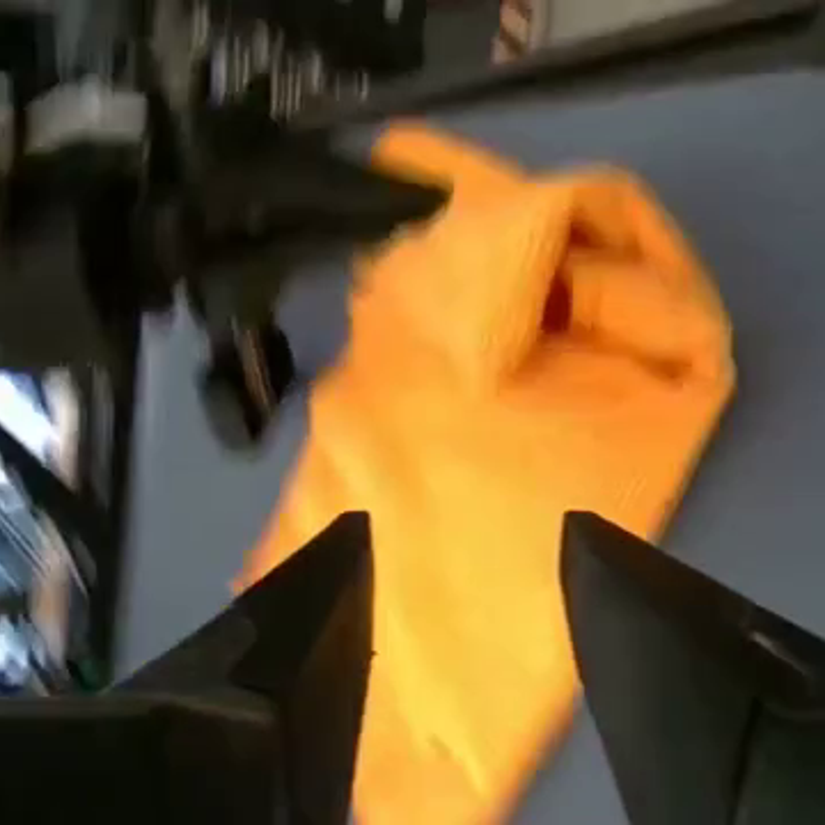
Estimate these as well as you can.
**From the tips of the fingers, how far is it to the cloth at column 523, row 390? Answer in m.**
0.110 m.

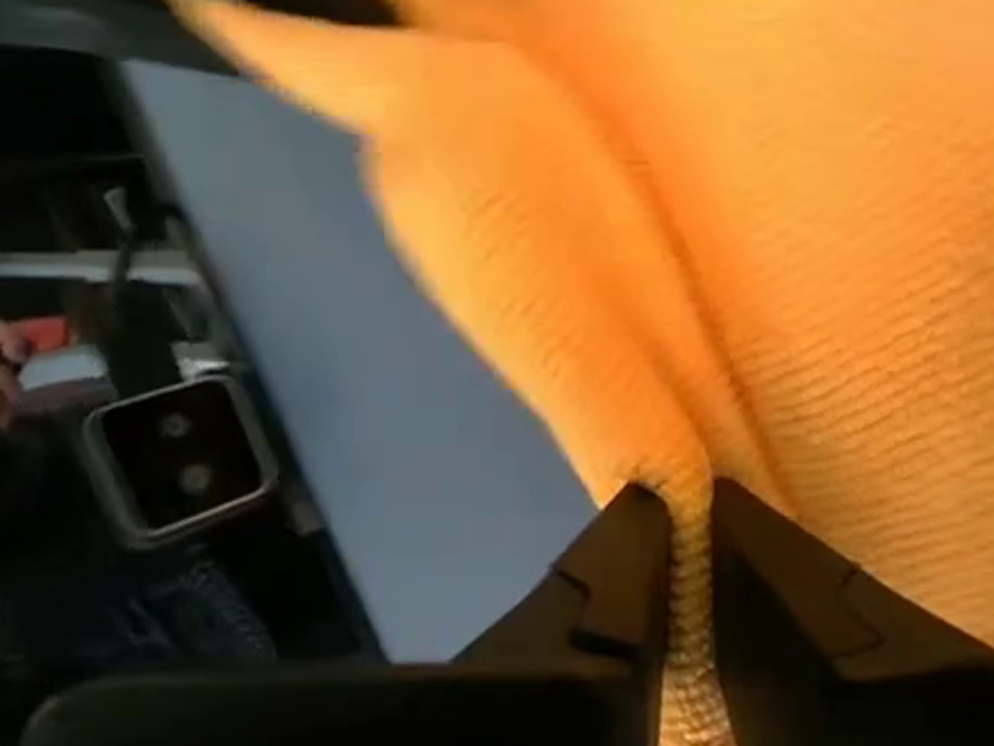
**From the tips of the fingers, how far is it to the cloth at column 863, row 230? Answer in m.**
0.046 m.

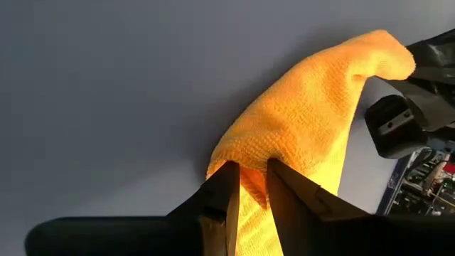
**From the tips of the fingers, how far is it to the cloth at column 291, row 127? Answer in m.**
0.032 m.

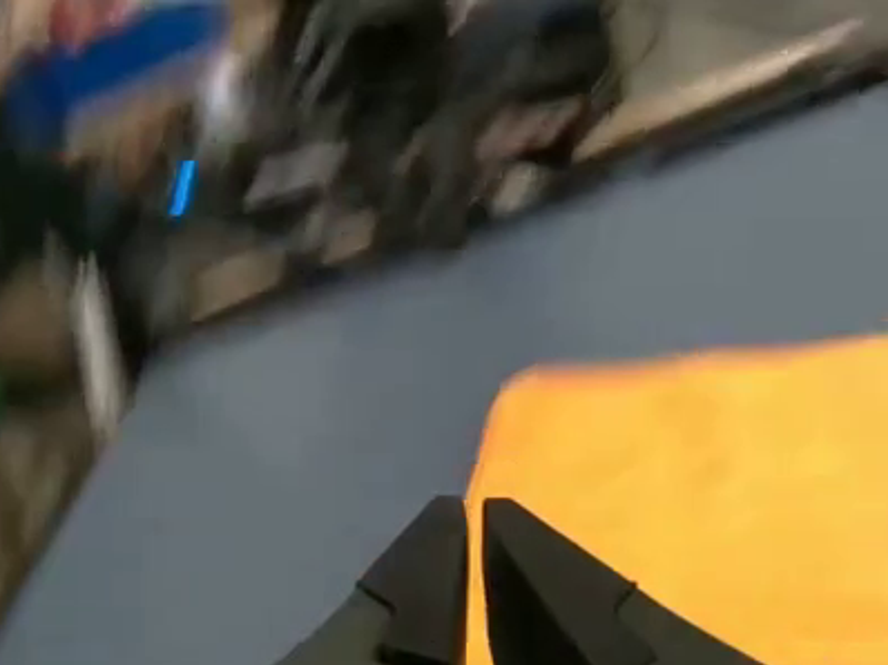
**From the tips of the fingers, how far is it to the cloth at column 833, row 492? Answer in m.**
0.264 m.

